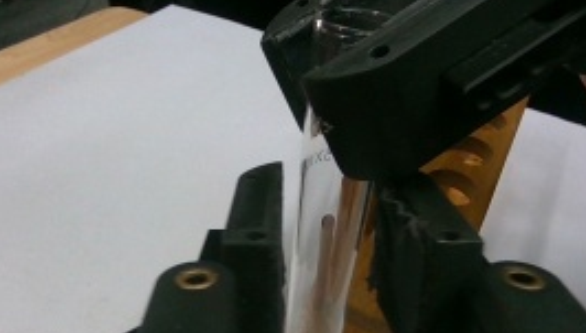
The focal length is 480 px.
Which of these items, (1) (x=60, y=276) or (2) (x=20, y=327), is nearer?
(2) (x=20, y=327)

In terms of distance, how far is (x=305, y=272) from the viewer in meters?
0.096

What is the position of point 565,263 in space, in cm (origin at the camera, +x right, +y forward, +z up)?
(16.4, 28.6, -5.8)

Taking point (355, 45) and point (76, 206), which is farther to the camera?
point (76, 206)

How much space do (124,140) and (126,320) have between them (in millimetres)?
160

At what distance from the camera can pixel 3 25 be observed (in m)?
1.928

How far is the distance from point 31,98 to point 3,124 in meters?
0.040

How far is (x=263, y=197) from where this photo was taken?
8.8 cm

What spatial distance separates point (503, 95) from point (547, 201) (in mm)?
280

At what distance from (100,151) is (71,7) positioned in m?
2.042

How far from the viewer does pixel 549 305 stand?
0.212 feet

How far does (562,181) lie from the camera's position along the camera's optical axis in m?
0.345

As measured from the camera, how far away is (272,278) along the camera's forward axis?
77mm

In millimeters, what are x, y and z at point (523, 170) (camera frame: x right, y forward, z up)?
(169, 353, -4)

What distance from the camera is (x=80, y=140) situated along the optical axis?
0.356 m

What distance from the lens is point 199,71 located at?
444mm

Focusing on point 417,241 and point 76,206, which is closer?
point 417,241

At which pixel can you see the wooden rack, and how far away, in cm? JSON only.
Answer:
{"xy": [468, 159], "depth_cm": 21.6}
